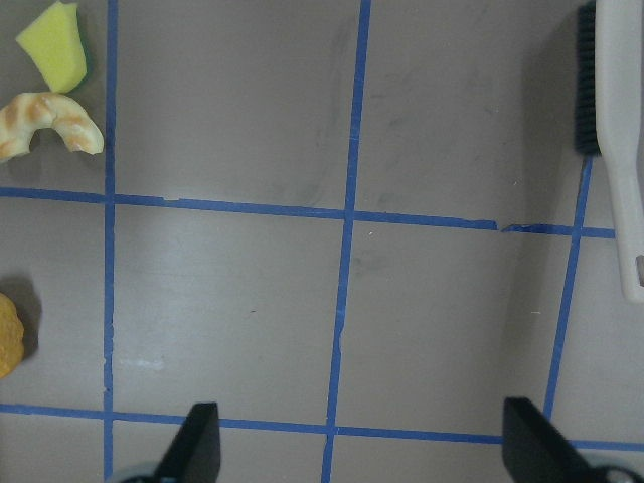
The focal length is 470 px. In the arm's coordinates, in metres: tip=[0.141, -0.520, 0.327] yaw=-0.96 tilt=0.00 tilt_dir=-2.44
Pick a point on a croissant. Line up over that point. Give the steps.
Croissant: at (32, 111)
Spot straight below the gripper: (336, 267)
Error right in the picture ≈ -0.286 m
Error up in the picture ≈ 0.160 m
Picture right, in the arm's axes = (cos(yaw), sin(yaw)) = (cos(-0.96), sin(-0.96)) = (0.574, -0.819)
Picture up, in the arm's axes = (-sin(yaw), cos(yaw)) = (0.819, 0.574)
Move = error right × picture right + error up × picture up = -0.286 × (0.574, -0.819) + 0.160 × (0.819, 0.574) = (-0.033, 0.326) m
Target = tip + move = (0.141, -0.520) + (-0.033, 0.326) = (0.108, -0.194) m
Distance to move = √((-0.033)² + 0.326²) = 0.328 m
Lined up already (within 0.02 m)? 0.328 ≥ 0.02, so no
